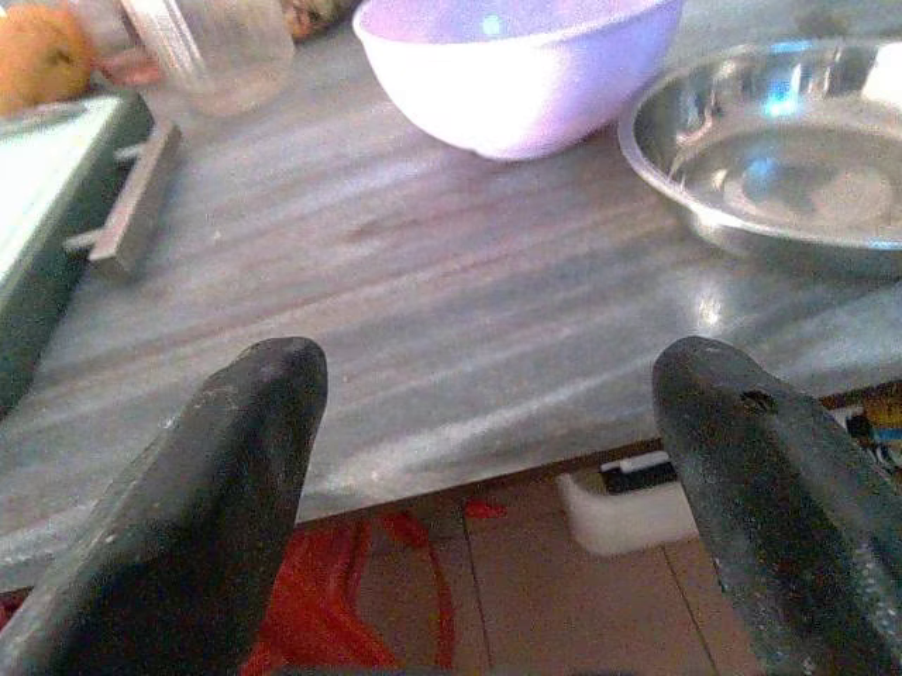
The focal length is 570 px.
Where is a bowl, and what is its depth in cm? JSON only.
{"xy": [513, 64], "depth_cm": 18.8}
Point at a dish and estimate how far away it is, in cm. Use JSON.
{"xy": [784, 162], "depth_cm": 20.9}
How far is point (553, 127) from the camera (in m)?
0.215
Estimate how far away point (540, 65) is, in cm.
18.9
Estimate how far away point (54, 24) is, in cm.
41.1
